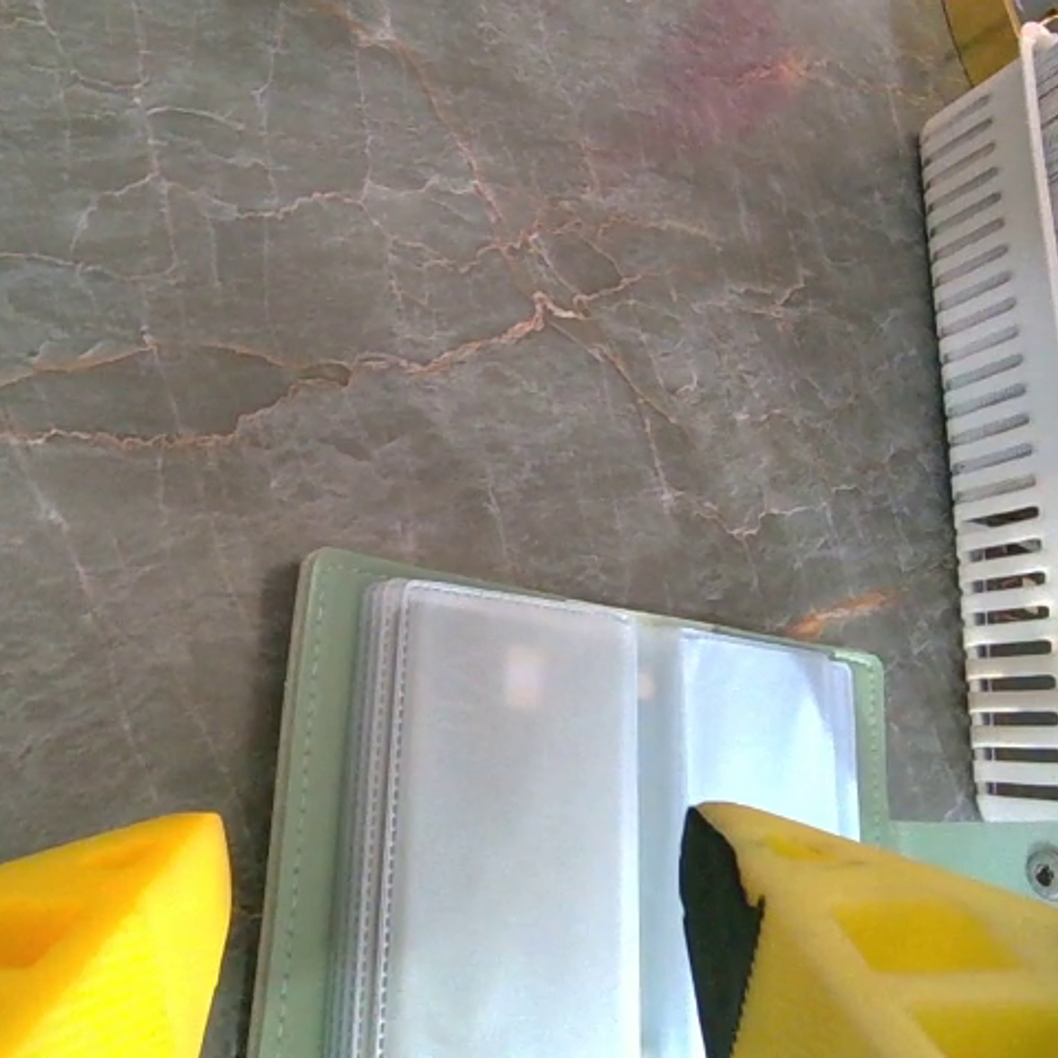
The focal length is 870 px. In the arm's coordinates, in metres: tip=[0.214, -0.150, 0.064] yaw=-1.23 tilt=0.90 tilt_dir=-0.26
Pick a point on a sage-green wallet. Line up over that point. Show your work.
Sage-green wallet: pixel (1030, 858)
Spot straight below the gripper: (275, 824)
Offset right in the picture: about 0.162 m
Offset up in the picture: about -0.013 m
Picture right, in the arm's axes = (cos(yaw), sin(yaw)) = (cos(-1.23), sin(-1.23)) = (0.334, -0.942)
Picture up, in the arm's axes = (-sin(yaw), cos(yaw)) = (0.942, 0.334)
Move = offset right * picture right + offset up * picture up = 0.162 * (0.334, -0.942) + (-0.013) * (0.942, 0.334) = (0.042, -0.157) m
Goal = tip + move = (0.214, -0.150) + (0.042, -0.157) = (0.256, -0.307) m
Length of the move = sqrt(0.042^2 + (-0.157)^2) = 0.163 m
Lined up before the move (within 0.02 m)? 0.163 >= 0.02, so no
